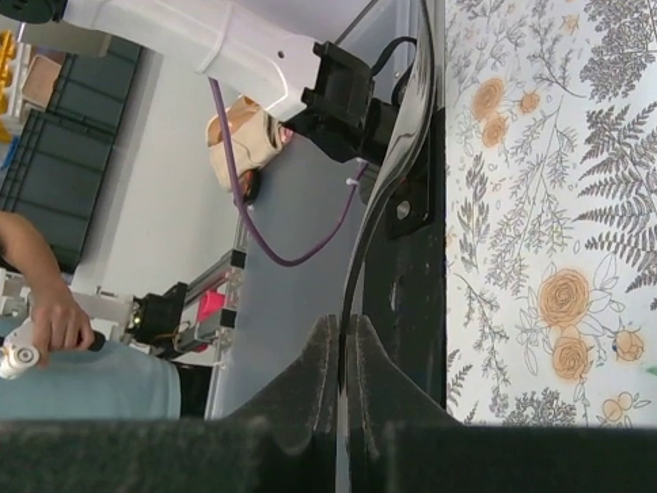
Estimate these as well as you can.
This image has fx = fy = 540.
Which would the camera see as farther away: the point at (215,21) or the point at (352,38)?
The point at (352,38)
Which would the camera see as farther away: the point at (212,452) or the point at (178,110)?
The point at (178,110)
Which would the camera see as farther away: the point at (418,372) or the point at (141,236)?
The point at (141,236)
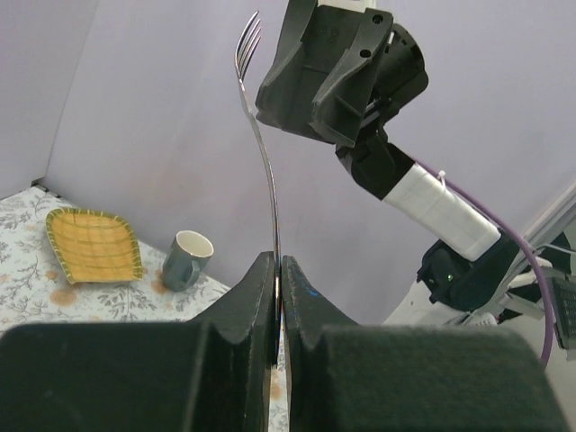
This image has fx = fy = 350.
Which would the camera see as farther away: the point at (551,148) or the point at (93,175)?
The point at (93,175)
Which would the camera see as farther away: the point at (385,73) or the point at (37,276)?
The point at (37,276)
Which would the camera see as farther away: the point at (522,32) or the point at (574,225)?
The point at (574,225)
